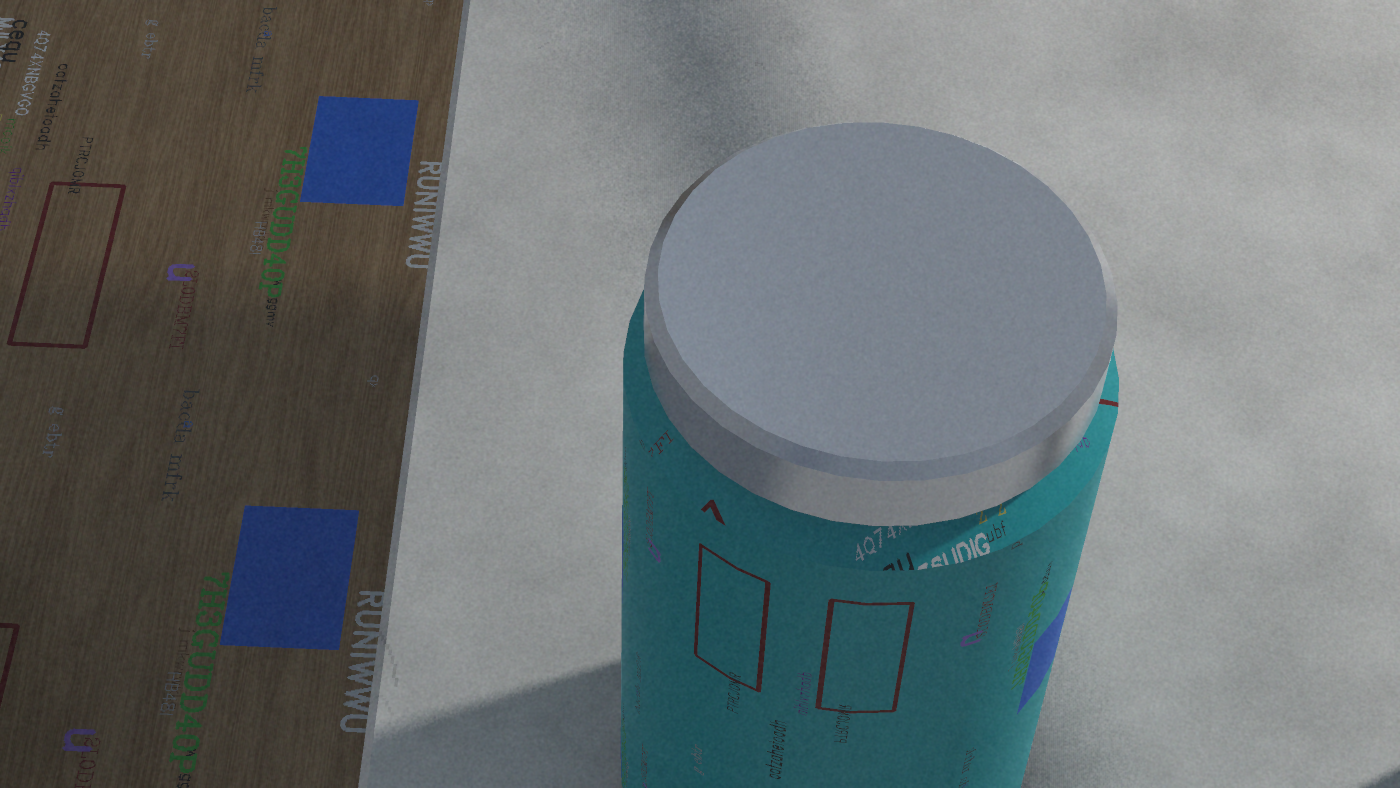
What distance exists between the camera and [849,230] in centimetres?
38.0

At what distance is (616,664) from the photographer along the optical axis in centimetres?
50.5

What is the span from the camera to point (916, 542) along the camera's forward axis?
0.364 metres

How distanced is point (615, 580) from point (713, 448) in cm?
15.8

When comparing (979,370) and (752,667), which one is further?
(752,667)

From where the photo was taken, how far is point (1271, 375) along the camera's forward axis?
1.829 feet

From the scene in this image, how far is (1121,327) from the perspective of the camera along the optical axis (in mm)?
565

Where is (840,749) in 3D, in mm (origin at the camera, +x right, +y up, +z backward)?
(23, -58, -405)

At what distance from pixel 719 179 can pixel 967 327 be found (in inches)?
1.85

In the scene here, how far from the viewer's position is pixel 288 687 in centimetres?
130.2

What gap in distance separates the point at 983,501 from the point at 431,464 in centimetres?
20.0

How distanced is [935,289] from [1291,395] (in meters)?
0.206

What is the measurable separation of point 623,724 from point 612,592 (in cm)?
5.9

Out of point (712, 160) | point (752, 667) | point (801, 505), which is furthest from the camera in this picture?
point (712, 160)

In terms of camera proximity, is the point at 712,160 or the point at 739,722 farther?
the point at 712,160

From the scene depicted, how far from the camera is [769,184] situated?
385 mm

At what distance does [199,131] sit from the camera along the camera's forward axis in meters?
1.553

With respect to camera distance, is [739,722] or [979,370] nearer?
[979,370]

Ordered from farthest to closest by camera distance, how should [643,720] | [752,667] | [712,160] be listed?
[712,160] > [643,720] > [752,667]

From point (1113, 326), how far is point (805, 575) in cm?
5.9

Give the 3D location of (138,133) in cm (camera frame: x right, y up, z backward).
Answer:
(-35.1, 16.3, -155.0)

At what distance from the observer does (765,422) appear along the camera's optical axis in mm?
356

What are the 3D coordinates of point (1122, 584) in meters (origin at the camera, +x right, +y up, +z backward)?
(0.089, -0.040, -0.521)
